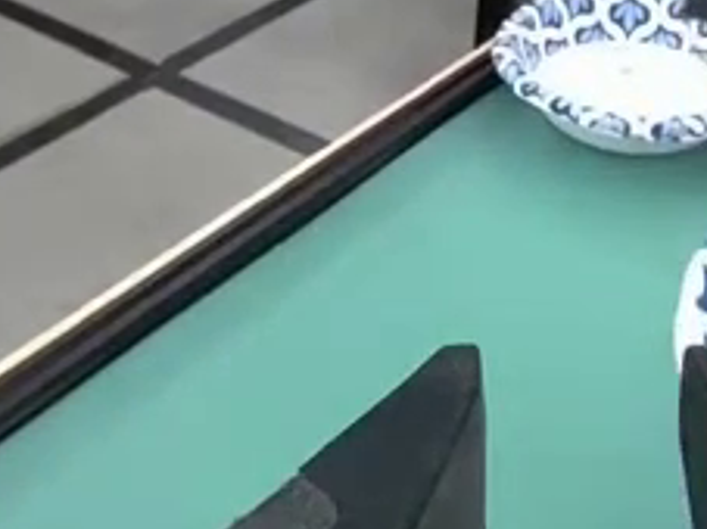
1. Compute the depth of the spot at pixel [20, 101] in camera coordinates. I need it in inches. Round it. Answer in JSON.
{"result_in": 83}
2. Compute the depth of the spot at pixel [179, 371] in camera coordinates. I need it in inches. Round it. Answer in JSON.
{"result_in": 20}
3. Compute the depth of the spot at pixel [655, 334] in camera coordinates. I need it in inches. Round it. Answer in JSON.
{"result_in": 21}
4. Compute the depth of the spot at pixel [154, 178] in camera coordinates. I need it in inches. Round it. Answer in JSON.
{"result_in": 75}
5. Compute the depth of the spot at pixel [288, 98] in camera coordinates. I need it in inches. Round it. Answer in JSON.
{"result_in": 83}
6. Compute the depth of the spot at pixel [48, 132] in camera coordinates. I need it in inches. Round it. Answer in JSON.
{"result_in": 80}
